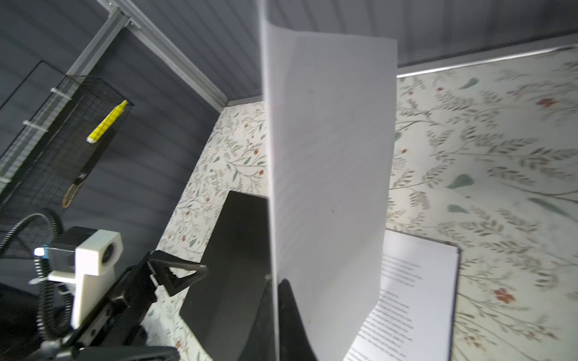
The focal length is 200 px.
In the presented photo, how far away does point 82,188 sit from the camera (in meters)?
0.558

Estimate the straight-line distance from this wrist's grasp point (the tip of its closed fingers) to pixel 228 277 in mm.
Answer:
400

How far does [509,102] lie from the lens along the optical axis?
0.971ft

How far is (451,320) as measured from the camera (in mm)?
239

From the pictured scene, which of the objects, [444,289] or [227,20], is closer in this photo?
[444,289]

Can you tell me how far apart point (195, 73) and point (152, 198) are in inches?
17.30

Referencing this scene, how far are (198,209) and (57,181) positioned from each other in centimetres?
30.9

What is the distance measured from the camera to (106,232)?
0.698 feet

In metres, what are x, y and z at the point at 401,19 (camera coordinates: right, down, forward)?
(0.224, -0.267, 0.369)

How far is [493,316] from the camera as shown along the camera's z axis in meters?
0.226

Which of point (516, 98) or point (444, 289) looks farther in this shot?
point (516, 98)

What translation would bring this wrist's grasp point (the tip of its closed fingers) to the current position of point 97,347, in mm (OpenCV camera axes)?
(-159, 91, 84)

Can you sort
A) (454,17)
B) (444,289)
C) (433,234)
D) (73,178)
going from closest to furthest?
(444,289)
(433,234)
(454,17)
(73,178)

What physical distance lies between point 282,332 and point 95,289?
0.249 m

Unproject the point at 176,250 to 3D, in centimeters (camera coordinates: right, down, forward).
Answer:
(-30.1, 20.6, 59.9)

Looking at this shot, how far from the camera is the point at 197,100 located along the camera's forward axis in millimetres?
779

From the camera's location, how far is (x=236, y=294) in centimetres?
41.6

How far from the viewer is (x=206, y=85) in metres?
0.773

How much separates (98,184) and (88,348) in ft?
1.795

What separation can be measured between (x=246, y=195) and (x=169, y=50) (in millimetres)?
534

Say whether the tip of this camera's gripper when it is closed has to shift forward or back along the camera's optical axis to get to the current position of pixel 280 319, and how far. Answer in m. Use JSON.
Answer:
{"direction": "back", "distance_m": 0.025}

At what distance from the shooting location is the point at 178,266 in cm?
27.4

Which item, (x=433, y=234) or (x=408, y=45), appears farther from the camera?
(x=408, y=45)

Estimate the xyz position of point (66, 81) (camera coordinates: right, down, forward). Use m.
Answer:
(-0.520, -0.218, 0.496)

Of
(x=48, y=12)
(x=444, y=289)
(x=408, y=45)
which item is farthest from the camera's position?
(x=48, y=12)

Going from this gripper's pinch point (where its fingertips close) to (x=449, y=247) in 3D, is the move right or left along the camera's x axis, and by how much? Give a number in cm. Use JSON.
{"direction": "right", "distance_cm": 22.4}

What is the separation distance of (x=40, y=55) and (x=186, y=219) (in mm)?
503
